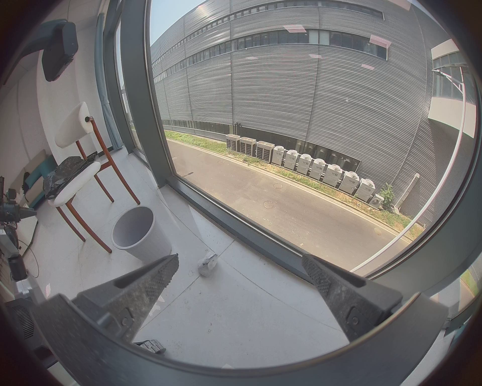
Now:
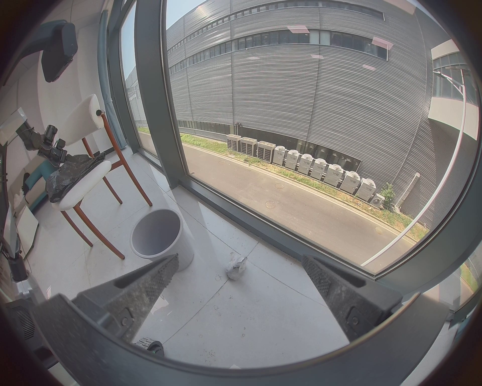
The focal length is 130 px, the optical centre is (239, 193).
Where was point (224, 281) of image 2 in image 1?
[195, 277]
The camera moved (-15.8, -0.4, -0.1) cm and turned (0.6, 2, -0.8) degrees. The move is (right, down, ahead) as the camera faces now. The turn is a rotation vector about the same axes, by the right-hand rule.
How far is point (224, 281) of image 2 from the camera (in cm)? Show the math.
In image 1: (195, 277)
Lens distortion: too large to triangulate
Depth ≈ 50.9 cm
